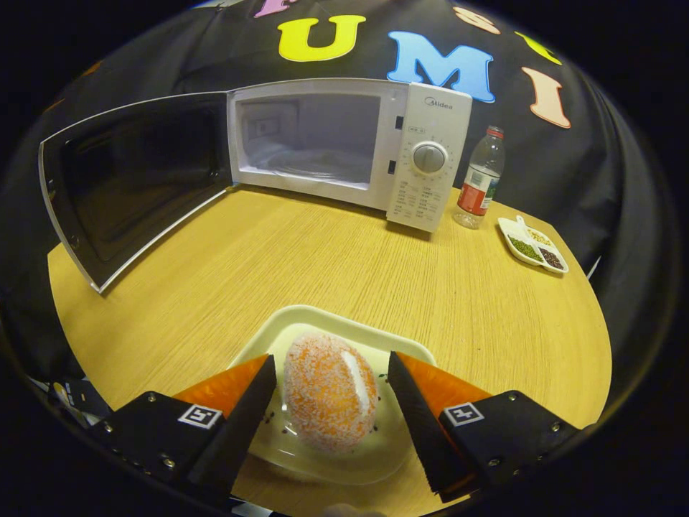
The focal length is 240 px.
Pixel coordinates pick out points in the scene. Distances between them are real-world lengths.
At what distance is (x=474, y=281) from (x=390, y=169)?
0.688 feet

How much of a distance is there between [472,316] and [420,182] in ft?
0.66

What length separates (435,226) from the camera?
0.33 metres

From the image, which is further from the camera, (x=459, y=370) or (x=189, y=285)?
(x=189, y=285)

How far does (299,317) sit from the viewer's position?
0.660ft

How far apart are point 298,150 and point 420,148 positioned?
20.9cm

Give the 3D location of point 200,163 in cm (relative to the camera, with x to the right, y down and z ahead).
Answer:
(-23.9, -18.5, 30.0)

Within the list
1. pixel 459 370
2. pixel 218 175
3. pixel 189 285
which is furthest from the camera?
pixel 218 175

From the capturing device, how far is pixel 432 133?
0.746ft

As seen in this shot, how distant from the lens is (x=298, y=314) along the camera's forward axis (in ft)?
0.66

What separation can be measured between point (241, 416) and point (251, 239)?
25.7 centimetres

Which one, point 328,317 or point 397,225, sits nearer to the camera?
point 328,317

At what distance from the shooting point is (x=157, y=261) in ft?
0.76

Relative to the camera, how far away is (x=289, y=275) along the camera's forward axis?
0.25m

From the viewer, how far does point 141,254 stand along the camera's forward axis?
23.4 centimetres

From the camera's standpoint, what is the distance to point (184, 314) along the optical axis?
0.610ft

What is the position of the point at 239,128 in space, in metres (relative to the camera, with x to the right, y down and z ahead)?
(-0.187, -0.273, 0.324)

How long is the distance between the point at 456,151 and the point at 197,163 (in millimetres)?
388

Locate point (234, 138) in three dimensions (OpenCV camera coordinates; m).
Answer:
(-0.197, -0.253, 0.331)

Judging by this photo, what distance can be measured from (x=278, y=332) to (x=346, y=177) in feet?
0.95

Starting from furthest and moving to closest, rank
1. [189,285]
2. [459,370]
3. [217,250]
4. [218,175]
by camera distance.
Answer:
[218,175] → [217,250] → [189,285] → [459,370]

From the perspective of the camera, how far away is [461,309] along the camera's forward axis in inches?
9.25

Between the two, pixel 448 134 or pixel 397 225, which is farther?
pixel 397 225
